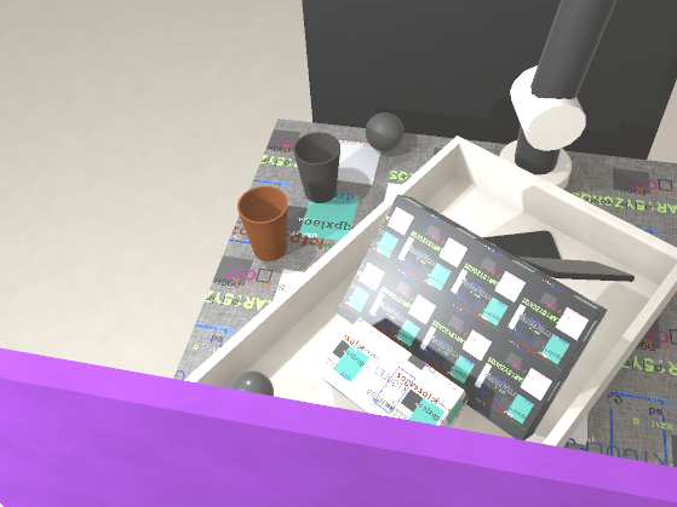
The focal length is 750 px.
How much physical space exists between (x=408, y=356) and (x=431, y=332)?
52mm

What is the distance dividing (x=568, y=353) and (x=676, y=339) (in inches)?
9.97

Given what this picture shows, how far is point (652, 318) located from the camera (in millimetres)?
1021

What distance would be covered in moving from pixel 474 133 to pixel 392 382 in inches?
33.37

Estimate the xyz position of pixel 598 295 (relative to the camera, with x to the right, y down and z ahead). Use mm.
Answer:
(379, 62, 1098)

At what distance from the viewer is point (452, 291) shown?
3.167 ft

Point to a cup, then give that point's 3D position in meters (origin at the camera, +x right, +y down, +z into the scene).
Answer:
(317, 174), at (-0.032, -0.123, 1.179)

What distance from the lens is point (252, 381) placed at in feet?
3.176

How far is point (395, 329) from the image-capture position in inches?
39.48

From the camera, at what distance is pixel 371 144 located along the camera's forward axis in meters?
1.289

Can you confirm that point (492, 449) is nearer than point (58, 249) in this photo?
Yes

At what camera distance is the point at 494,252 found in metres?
0.940

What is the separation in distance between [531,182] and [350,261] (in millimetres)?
304

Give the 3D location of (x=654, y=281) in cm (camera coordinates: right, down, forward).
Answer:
(46.4, 4.1, 110.7)

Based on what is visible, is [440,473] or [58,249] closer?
[440,473]

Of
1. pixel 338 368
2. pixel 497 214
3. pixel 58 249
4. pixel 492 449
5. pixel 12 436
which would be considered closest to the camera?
pixel 492 449

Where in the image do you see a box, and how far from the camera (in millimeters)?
[390,379], 941 millimeters

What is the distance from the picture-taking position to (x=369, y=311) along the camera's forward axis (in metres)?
1.022

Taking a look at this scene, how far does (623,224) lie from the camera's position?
1.088 meters
